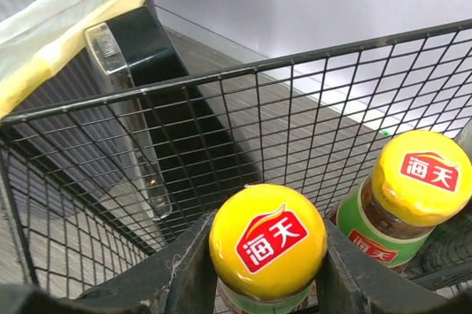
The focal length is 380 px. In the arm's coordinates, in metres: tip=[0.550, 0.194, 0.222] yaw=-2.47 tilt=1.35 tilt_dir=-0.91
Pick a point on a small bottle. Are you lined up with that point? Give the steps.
Small bottle: pixel (268, 238)
Where the gripper would land, going straight down: (266, 224)
Gap right in the image ≈ 0.000 m
Gap up in the image ≈ -0.018 m
Image right, in the arm's axes = (cos(yaw), sin(yaw)) = (cos(-2.47), sin(-2.47)) = (-0.783, -0.622)
Image up, in the arm's axes = (-sin(yaw), cos(yaw)) = (0.622, -0.783)
Move = gap right × image right + gap up × image up = 0.000 × (-0.783, -0.622) + (-0.018) × (0.622, -0.783) = (-0.011, 0.014) m
Goal = tip + move = (0.550, 0.194) + (-0.011, 0.014) = (0.539, 0.208) m
Length of the move = √((-0.011)² + 0.014²) = 0.018 m
Lined up (within 0.02 m)? 0.018 < 0.02, so yes
